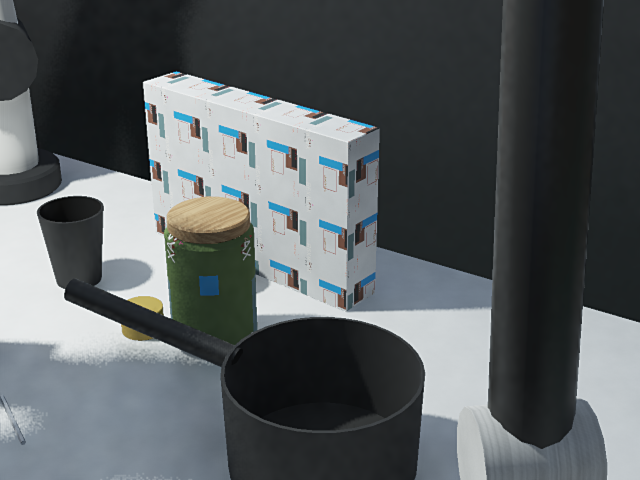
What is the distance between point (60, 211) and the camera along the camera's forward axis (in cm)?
115.9

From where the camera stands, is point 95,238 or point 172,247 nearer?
point 172,247

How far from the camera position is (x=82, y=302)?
90.1cm

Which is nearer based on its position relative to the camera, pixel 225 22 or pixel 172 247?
pixel 172 247

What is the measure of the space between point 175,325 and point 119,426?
120 mm

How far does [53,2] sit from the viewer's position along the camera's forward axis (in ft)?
5.62

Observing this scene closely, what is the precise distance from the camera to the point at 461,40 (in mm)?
1316

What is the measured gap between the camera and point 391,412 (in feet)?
3.00

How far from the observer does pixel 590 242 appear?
132.4 centimetres

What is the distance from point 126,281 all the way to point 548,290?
64.2cm

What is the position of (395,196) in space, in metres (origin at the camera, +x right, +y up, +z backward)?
(0.111, 0.064, -1.471)

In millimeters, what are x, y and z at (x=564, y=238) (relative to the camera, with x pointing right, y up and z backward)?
(154, 1, -631)

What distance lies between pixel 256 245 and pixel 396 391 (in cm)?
32.3

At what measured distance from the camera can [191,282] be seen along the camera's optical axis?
3.211 feet

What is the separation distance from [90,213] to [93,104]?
64.1 cm

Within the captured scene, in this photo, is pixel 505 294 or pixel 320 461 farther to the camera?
pixel 320 461

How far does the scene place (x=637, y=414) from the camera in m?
0.94
